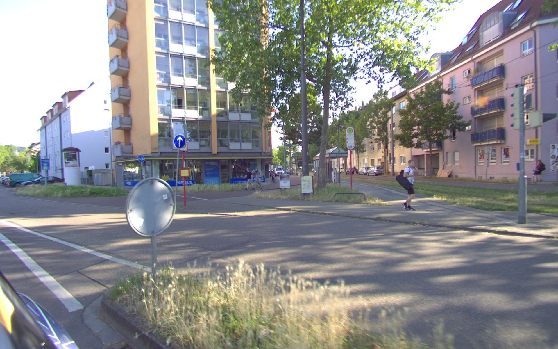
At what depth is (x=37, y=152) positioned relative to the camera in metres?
76.7

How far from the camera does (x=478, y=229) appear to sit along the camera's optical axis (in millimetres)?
6832

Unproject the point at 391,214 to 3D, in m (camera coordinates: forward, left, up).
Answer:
(9.08, -3.66, -1.25)

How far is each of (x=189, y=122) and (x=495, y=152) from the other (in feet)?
93.1

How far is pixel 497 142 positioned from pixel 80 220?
31530 mm

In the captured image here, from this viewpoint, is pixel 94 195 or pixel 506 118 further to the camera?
pixel 506 118

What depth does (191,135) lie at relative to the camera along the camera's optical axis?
27.7 m

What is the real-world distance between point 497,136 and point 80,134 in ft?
186

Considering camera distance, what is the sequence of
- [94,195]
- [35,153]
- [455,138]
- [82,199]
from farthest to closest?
[35,153] > [455,138] > [94,195] > [82,199]

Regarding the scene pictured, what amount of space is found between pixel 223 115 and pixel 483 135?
24683 mm

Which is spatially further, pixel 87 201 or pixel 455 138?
pixel 455 138

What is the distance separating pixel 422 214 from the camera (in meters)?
8.88

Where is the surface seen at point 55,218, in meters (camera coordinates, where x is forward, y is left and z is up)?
(10.25, 7.74, -1.54)

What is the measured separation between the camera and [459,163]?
3190 cm

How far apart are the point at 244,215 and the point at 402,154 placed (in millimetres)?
40909

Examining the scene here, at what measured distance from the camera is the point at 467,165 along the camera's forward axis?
30680 millimetres

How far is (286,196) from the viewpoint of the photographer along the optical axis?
16076mm

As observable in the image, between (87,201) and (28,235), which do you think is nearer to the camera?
(28,235)

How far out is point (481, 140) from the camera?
27931mm

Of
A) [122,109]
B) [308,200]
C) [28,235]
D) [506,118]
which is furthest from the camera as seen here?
[122,109]

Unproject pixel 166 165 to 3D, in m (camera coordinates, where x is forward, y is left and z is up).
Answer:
(32.84, 12.25, 0.87)

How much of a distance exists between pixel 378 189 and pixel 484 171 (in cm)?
1853

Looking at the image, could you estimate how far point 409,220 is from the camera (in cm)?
794
